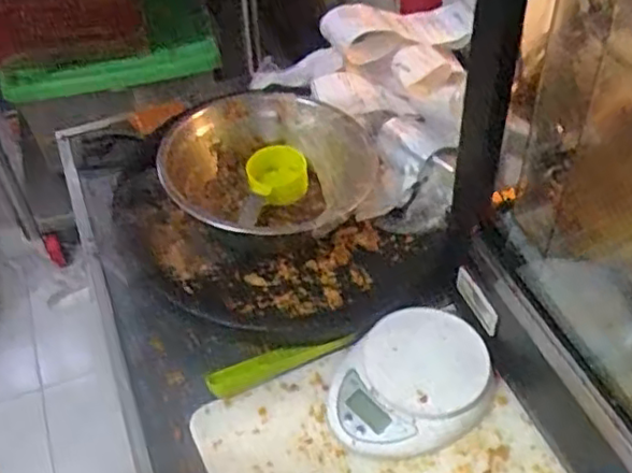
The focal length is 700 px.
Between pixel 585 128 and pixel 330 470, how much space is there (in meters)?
0.337

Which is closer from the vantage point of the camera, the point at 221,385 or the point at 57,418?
the point at 221,385

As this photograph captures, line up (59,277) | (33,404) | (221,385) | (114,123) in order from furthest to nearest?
1. (59,277)
2. (33,404)
3. (114,123)
4. (221,385)

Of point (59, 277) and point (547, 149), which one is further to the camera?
point (59, 277)

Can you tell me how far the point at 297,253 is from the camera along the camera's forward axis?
2.292 feet

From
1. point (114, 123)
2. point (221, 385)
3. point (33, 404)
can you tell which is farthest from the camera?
point (33, 404)

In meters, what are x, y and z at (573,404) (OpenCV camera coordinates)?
(0.218, 0.142, 0.592)

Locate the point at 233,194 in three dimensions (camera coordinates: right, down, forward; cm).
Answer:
(-8.9, -4.6, 75.4)

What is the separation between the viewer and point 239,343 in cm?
64.1

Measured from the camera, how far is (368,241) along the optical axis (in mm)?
713

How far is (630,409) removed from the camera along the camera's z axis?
22.90 inches

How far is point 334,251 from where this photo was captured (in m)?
0.706

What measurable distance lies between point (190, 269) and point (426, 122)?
0.296m

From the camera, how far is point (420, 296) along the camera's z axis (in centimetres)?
63.9

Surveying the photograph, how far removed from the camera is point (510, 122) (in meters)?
0.536

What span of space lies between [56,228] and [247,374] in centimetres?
130.2

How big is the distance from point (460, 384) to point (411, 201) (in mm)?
211

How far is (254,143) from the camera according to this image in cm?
79.0

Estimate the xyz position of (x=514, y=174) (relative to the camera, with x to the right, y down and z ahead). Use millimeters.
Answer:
(161, -50, 571)

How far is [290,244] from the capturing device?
2.269 feet

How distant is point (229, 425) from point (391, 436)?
137mm

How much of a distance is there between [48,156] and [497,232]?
1.395 meters

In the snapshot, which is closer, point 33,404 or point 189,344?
point 189,344
